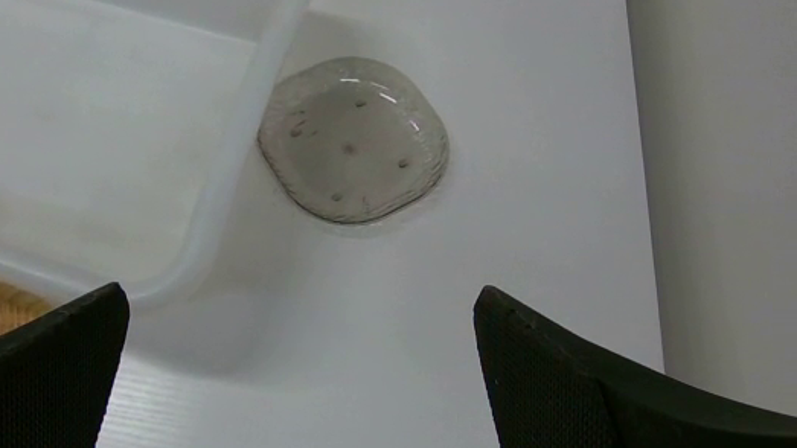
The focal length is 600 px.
<question>The small grey-brown plate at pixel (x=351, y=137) closer than 20 cm to the fingertips? Write 1 for yes and 0 for no.</question>
<answer>0</answer>
